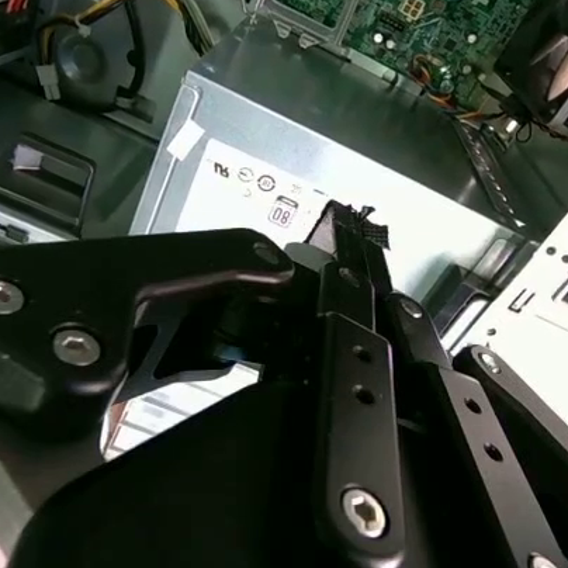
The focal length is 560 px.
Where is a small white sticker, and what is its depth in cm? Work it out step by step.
Location: (191, 132)
Endpoints: (173, 155), (197, 124)
Apparent span = √((197 - 173)² + (155 - 124)²) = 39 px
Actual span ≈ 1.5 cm
Distance from the camera = focal length × actual span / apparent span = 560 × 1.5 / 39 = 21.5 cm
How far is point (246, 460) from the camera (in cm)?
7.3
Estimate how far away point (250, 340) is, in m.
0.112
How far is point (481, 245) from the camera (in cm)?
21.6
